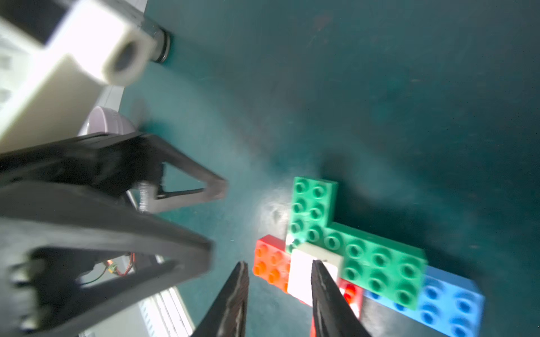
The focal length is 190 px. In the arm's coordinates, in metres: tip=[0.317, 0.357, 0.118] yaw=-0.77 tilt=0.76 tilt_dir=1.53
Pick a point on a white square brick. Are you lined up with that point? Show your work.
White square brick: pixel (308, 252)
Going straight down, the gripper lands at: (316, 240)
Gap right in the image ≈ -0.003 m
Gap up in the image ≈ -0.006 m
Image right, in the arm's axes = (cos(yaw), sin(yaw)) = (cos(-0.77), sin(-0.77)) = (0.718, -0.696)
Image up, in the arm's axes = (-sin(yaw), cos(yaw)) = (0.696, 0.718)
Move = gap right × image right + gap up × image up = -0.003 × (0.718, -0.696) + (-0.006) × (0.696, 0.718) = (-0.006, -0.002) m
Target = tip + move = (0.317, 0.357) + (-0.006, -0.002) = (0.311, 0.355) m
Distance to move = √((-0.006)² + (-0.002)²) = 0.006 m
Lined up (within 0.02 m)? 0.006 < 0.02, so yes
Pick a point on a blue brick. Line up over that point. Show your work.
Blue brick: pixel (450, 300)
Going straight down, the gripper lands at: (316, 240)
Gap right in the image ≈ 0.082 m
Gap up in the image ≈ -0.027 m
Image right, in the arm's axes = (cos(yaw), sin(yaw)) = (cos(-0.77), sin(-0.77)) = (0.718, -0.696)
Image up, in the arm's axes = (-sin(yaw), cos(yaw)) = (0.696, 0.718)
Move = gap right × image right + gap up × image up = 0.082 × (0.718, -0.696) + (-0.027) × (0.696, 0.718) = (0.040, -0.076) m
Target = tip + move = (0.317, 0.357) + (0.040, -0.076) = (0.357, 0.281) m
Distance to move = √(0.040² + (-0.076)²) = 0.086 m
Lined up before moving (within 0.02 m)? 0.086 ≥ 0.02, so no
